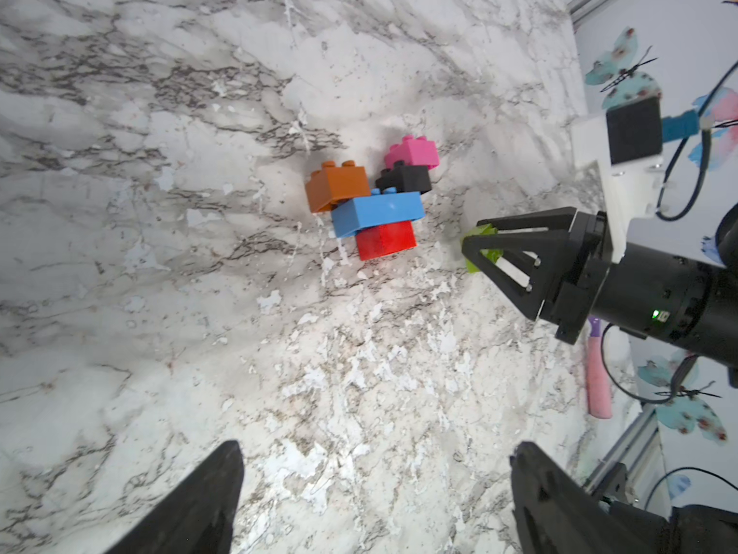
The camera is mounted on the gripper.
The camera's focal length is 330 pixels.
The in-plane displacement between the gripper axis and the orange brick amounts to 24 millimeters left and 40 millimeters up.
Depth-wise, along the approach, the orange brick lies in front of the fingers by 145 millimeters.
